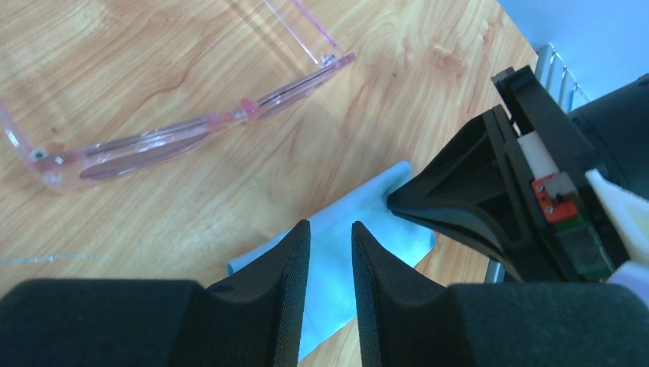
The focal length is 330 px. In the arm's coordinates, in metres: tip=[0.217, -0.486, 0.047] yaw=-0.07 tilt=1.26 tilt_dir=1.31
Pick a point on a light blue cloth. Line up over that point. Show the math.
Light blue cloth: at (404, 237)
Going straight down, the gripper lands at: (294, 239)
Error right in the image ≈ 0.079 m
Error up in the image ≈ 0.010 m
Image right, in the arm's axes = (cos(yaw), sin(yaw)) = (cos(-0.07), sin(-0.07)) = (0.998, -0.070)
Image up, in the arm's axes = (-sin(yaw), cos(yaw)) = (0.070, 0.998)
Move = error right * image right + error up * image up = 0.079 * (0.998, -0.070) + 0.010 * (0.070, 0.998) = (0.080, 0.004) m
Goal = tip + move = (0.217, -0.486) + (0.080, 0.004) = (0.297, -0.482) m
Length of the move = sqrt(0.080^2 + 0.004^2) = 0.080 m
Already lined up (within 0.02 m)? 0.080 >= 0.02, so no
